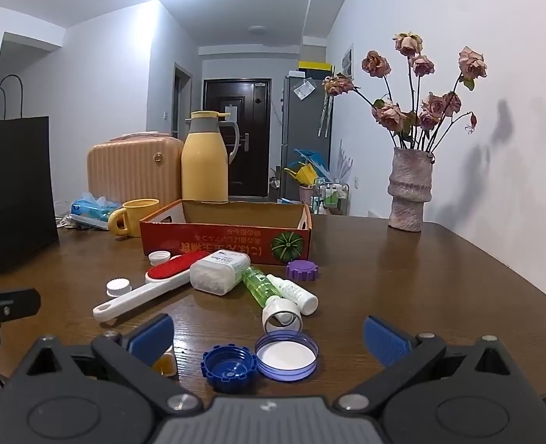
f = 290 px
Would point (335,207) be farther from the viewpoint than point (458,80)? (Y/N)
Y

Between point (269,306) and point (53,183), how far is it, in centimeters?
roughly 379.0 centimeters

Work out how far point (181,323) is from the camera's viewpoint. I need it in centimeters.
It's about 33.8 centimeters away.

